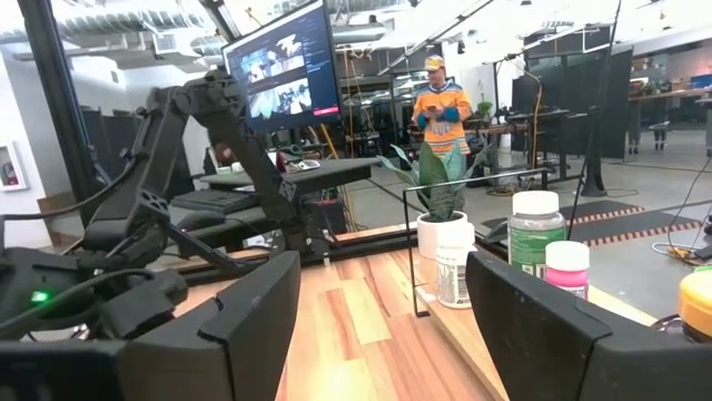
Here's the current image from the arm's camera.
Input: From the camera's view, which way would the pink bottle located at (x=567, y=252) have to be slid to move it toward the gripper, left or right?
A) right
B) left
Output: B) left
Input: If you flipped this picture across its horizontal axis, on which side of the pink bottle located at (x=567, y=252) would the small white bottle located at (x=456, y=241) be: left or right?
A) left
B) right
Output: A) left
